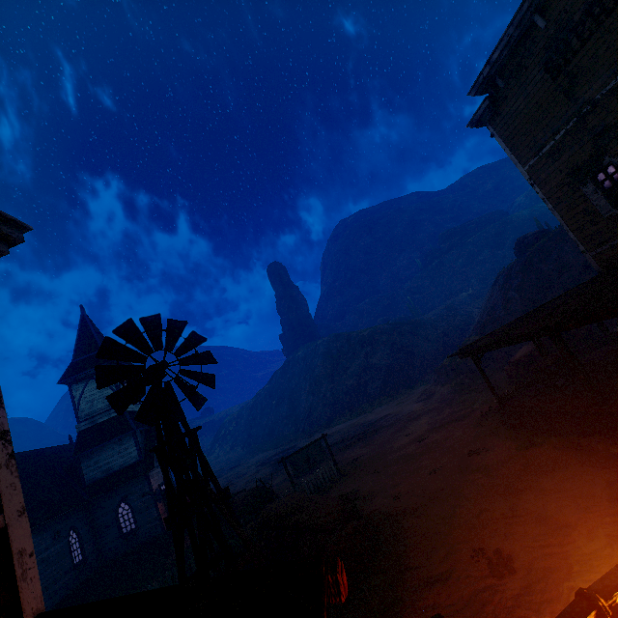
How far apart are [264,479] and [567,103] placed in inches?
1191

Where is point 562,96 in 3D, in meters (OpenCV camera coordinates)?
(8.27, -6.95, 10.09)

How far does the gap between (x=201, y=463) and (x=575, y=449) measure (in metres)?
10.9

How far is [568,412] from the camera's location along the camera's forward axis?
32.6 feet

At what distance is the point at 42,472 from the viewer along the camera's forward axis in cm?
2161

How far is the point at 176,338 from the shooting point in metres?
8.12

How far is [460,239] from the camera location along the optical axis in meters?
72.6

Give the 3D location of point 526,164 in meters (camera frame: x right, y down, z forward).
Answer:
(8.43, -5.59, 11.96)

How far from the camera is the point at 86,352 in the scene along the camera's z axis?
24625 mm

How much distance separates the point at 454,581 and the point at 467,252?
70.5 meters

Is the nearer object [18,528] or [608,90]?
[18,528]

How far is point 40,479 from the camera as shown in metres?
20.6

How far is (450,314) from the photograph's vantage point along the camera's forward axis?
175 ft

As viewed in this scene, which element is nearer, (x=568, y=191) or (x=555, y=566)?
(x=555, y=566)

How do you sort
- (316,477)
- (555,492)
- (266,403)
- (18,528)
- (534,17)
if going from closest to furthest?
(18,528) → (555,492) → (534,17) → (316,477) → (266,403)

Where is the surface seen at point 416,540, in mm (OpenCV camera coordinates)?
(3054, 6561, 8766)

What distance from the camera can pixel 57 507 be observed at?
1814 centimetres

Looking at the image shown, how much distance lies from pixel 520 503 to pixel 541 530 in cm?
132

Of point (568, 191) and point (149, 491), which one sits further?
point (149, 491)

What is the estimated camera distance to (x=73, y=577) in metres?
17.5

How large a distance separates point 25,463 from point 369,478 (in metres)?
24.3

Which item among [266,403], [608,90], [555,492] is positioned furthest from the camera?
[266,403]

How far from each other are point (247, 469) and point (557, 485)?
35.7 m
